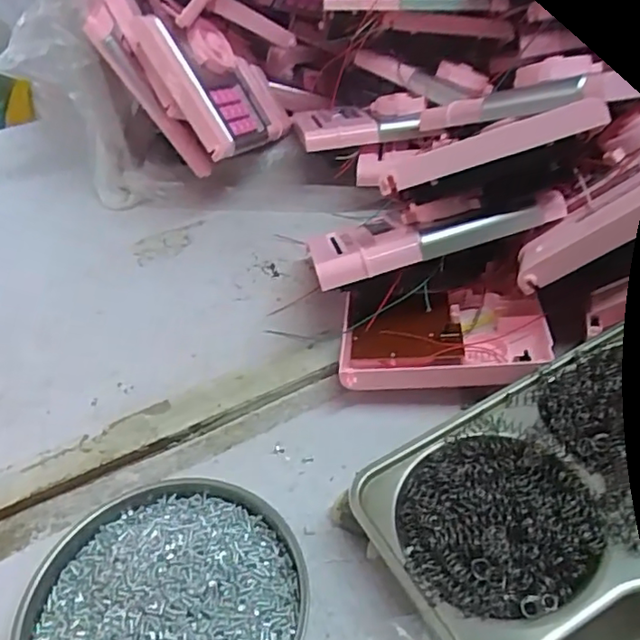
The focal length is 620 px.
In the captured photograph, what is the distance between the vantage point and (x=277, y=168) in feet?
2.069

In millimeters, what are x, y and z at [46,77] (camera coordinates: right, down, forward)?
(-257, -228, 584)

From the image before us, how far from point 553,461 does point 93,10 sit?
20.45 inches

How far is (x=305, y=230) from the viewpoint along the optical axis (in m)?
0.563

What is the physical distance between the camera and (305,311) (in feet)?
1.565

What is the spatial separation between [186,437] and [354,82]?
0.403 m

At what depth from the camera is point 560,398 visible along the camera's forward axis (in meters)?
0.338

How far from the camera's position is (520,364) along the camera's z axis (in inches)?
14.75

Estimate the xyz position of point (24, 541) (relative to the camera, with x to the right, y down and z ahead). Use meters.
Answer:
(-0.169, 0.126, 0.355)

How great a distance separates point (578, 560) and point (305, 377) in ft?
0.666

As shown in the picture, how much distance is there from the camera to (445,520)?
0.308 meters

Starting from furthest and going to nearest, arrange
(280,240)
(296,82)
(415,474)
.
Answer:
(296,82) → (280,240) → (415,474)

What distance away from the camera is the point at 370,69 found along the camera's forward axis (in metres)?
0.609

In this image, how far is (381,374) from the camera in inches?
15.34

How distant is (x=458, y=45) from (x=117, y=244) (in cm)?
38.3

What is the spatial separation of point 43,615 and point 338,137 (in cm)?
43.0

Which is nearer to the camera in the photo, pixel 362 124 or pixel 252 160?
pixel 362 124

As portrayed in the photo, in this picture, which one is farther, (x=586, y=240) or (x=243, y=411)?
(x=243, y=411)

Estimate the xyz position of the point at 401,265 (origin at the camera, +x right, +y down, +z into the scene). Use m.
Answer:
(0.052, -0.035, 0.396)

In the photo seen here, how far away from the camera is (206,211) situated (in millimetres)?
604

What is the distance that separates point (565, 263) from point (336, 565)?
0.217m

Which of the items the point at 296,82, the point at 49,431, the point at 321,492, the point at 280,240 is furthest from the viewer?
the point at 296,82
